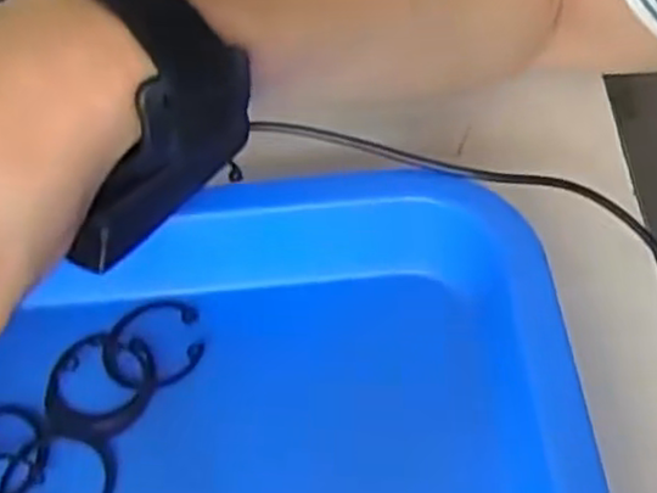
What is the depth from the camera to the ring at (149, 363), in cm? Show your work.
Edge pixels: (100, 348), (205, 348)
Physical size parallel to the image plane: about 3.7 cm
Size in the image = 205 - 100 = 105 px
Focal length: about 860 px
Depth = focal length * physical size / size in the image = 860 * 3.7 / 105 = 30.3 cm
